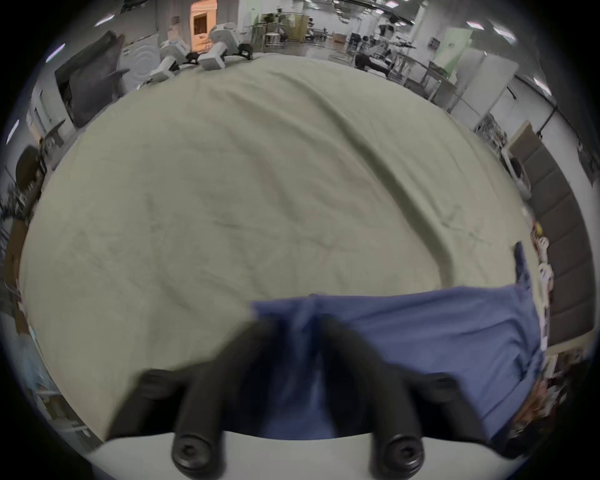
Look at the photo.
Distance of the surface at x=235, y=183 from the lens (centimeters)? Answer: 14.4 cm, roughly.
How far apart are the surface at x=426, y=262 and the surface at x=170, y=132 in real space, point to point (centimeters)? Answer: That's roughly 34.0 cm.
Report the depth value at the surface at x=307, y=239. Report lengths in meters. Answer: About 0.130 m from the camera.
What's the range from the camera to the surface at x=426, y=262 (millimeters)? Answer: About 136 mm from the camera.
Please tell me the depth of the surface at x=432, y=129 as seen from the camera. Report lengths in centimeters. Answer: The camera is 29.8 cm from the surface at x=432, y=129.
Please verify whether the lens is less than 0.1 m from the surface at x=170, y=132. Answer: no
